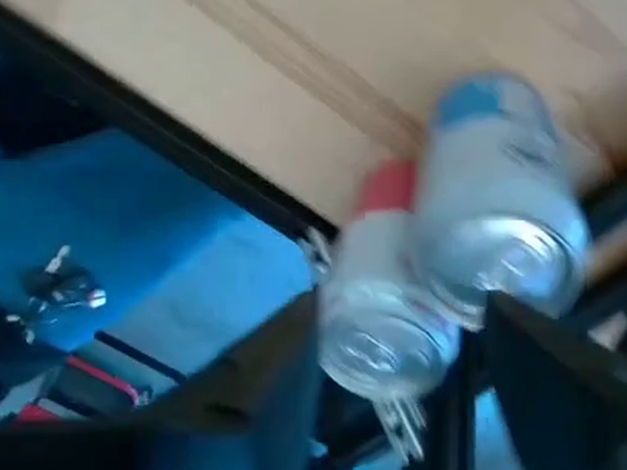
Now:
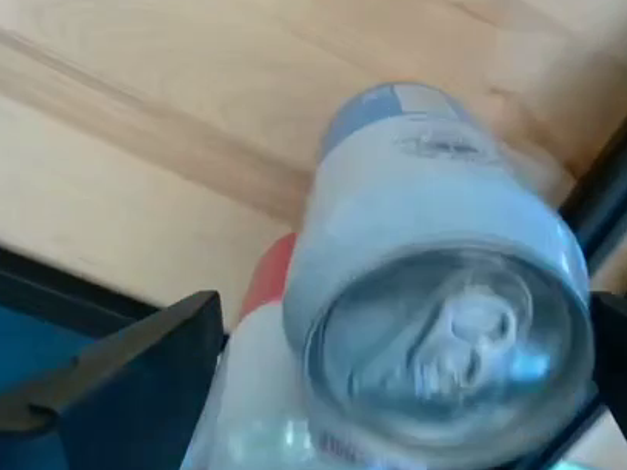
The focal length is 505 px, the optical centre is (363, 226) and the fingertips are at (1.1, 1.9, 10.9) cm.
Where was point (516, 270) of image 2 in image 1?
[544, 234]
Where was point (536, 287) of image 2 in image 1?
[553, 245]
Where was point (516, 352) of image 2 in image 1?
[535, 278]
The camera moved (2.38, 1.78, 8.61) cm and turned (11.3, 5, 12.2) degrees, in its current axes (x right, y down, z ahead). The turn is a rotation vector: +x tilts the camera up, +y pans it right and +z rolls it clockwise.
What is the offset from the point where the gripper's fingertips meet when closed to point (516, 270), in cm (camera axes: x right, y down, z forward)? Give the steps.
In image 1: (544, 234)
Lens distortion: small
With the camera's turn undone = (544, 234) rotated by (-11.3, -5, -12.2) degrees = (506, 299)
Disparity in y = 299 - 270 = 29 px
Pixels from centre = 299 - 226 = 73 px
Depth = (focal length * move down - pixels from centre * move ahead) / disparity = (505 * 1.78 - 73 * 8.61) / 29 = (898.9 - 628.53) / 29 = 270.37 / 29 = 9.3 cm
Right of the camera = (x - centre x) * depth / focal length = (516 - 363) * 9.3 / 505 = 2.8 cm
Down from the camera = (y - centre y) * depth / focal length = (270 - 226) * 9.3 / 505 = 0.8 cm
Offset = (right, down, depth) - fingertips = (2.8, 0.8, 9.3) - (1.1, 1.9, 10.9) = (1.7, -1.1, -1.6) cm
Between the fingers? maybe
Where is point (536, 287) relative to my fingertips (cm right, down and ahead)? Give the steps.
In image 1: (553, 245)
Lens distortion: small
With the camera's turn undone = (553, 245) rotated by (-11.3, -5, -12.2) degrees = (518, 308)
Disparity in y = 308 - 287 = 21 px
Pixels from centre = 308 - 226 = 82 px
Depth = (focal length * move down - pixels from centre * move ahead) / disparity = (505 * 1.78 - 82 * 8.61) / 21 = (898.9 - 706.02) / 21 = 192.88 / 21 = 9.2 cm
Right of the camera = (x - centre x) * depth / focal length = (536 - 363) * 9.2 / 505 = 3.2 cm
Down from the camera = (y - centre y) * depth / focal length = (287 - 226) * 9.2 / 505 = 1.1 cm
Offset = (right, down, depth) - fingertips = (3.2, 1.1, 9.2) - (1.1, 1.9, 10.9) = (2.1, -0.8, -1.7) cm
Between the fingers? maybe
